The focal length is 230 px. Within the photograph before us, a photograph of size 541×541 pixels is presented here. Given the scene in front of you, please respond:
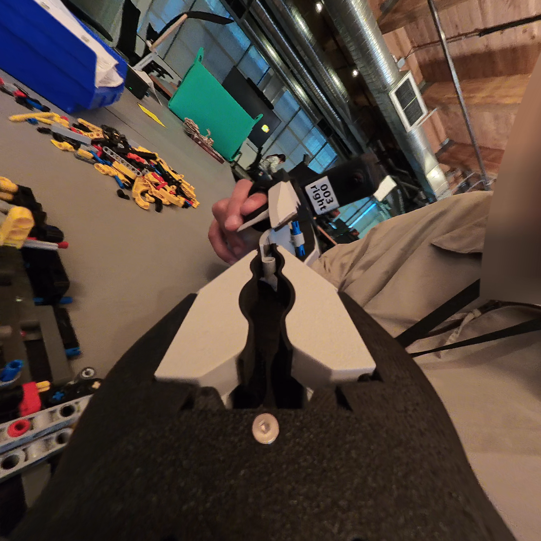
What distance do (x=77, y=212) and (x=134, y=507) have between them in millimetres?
272

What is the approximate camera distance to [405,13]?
8.908ft

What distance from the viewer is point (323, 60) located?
4.233 m

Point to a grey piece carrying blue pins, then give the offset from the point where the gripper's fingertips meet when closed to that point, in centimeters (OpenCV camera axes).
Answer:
(296, 237), offset (1.8, -0.8, 0.2)

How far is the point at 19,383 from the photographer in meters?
0.110

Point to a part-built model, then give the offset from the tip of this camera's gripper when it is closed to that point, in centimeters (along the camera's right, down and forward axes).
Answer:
[32,292], offset (-15.1, 2.9, -0.9)

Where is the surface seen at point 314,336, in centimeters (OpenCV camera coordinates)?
(1.5, 2.2, 7.6)

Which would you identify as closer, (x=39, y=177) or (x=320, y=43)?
(x=39, y=177)

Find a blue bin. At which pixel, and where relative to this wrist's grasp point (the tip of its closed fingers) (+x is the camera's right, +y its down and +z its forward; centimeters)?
(58, 67), offset (-30.0, -27.4, 16.9)

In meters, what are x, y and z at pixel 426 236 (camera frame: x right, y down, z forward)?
(0.256, -0.056, 0.373)

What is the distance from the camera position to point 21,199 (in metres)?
0.167

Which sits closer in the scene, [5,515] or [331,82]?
[5,515]

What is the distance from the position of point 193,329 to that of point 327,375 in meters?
0.046

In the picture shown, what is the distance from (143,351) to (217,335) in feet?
0.075

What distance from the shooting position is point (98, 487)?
0.042 meters

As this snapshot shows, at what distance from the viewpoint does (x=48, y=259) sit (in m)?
0.148

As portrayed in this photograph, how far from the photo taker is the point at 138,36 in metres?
4.537

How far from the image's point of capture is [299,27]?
3.966m

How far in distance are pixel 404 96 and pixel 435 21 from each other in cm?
100.4

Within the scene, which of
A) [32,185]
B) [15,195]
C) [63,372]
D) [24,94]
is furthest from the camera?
[24,94]
